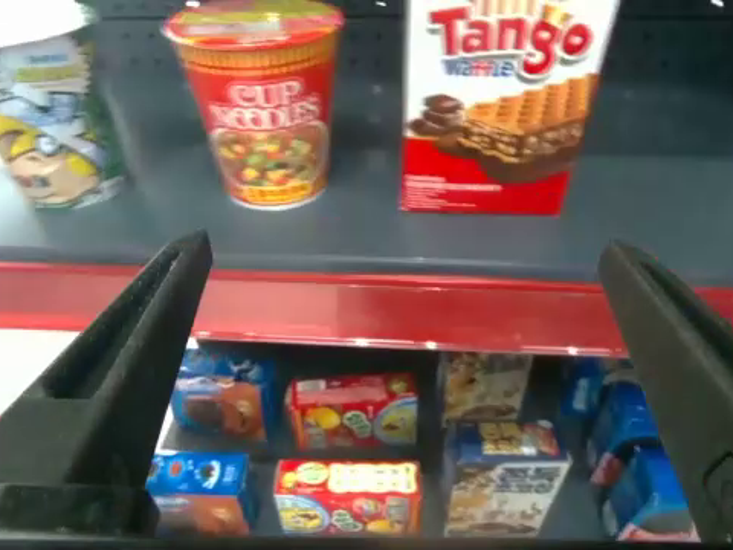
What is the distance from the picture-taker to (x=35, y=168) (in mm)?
295

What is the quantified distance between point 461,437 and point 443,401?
5.95 inches

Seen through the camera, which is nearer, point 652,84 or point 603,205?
point 603,205

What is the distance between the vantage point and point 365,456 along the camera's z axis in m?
0.619

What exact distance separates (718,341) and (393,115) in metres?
0.362

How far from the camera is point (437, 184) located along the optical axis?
0.295 meters

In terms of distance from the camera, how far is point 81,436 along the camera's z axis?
71mm

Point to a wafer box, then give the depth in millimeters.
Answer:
[506,100], 261 millimeters

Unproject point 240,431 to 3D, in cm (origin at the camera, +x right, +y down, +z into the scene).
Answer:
(-15.8, 19.9, 63.3)

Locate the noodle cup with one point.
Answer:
(255, 100)

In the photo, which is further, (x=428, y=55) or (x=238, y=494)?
(x=238, y=494)

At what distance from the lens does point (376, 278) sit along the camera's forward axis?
26.7 centimetres

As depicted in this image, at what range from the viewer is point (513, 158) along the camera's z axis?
28.2 centimetres

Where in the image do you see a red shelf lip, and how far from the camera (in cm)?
(365, 298), 26.9 cm

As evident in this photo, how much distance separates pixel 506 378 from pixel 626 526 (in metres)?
0.196

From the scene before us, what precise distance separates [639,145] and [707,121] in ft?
0.279

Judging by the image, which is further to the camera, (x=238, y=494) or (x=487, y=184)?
(x=238, y=494)

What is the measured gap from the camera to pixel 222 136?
283 mm

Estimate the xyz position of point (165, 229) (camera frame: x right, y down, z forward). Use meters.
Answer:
(-0.118, -0.027, 0.295)

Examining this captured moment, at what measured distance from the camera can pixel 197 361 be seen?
0.606 m
